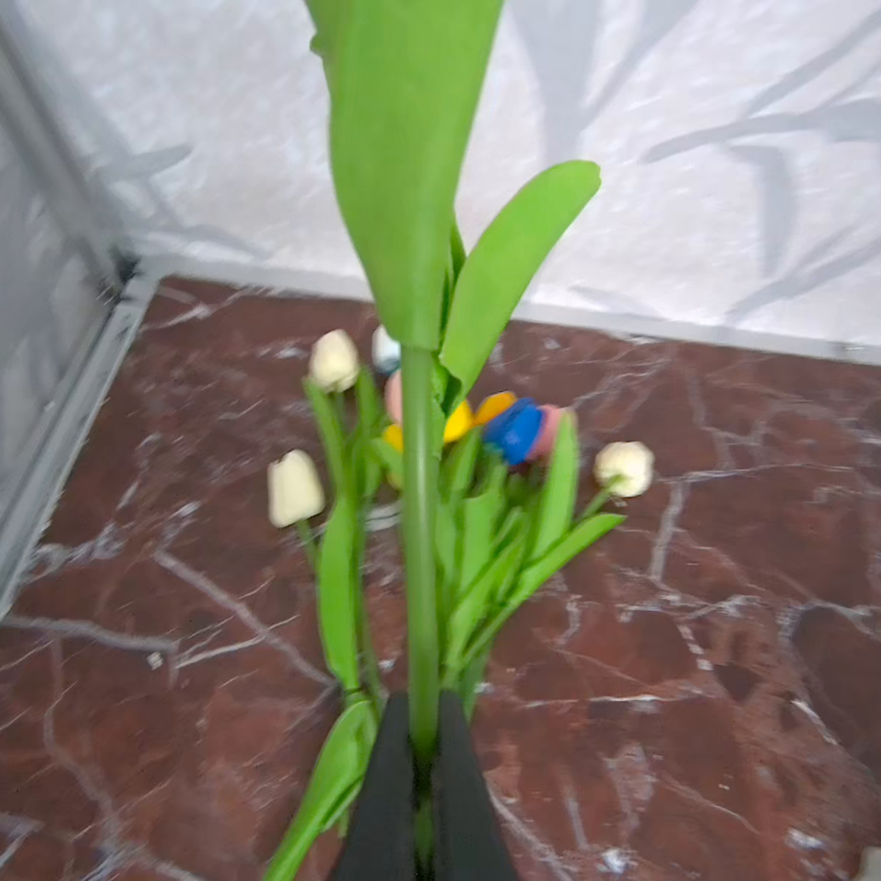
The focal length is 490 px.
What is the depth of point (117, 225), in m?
0.446
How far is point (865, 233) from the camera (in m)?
0.404
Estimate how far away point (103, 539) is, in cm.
32.6
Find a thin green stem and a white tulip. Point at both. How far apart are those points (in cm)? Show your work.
Thin green stem: at (418, 362), depth ≈ 7.3 cm
White tulip: at (295, 490), depth ≈ 32.0 cm
Gap across the image ≈ 9.4 cm
Depth gap = 32.0 − 7.3 = 24.7 cm
Total distance = √(gap across the image² + depth gap²) = √(9.4² + 24.7²) = 26.4 cm
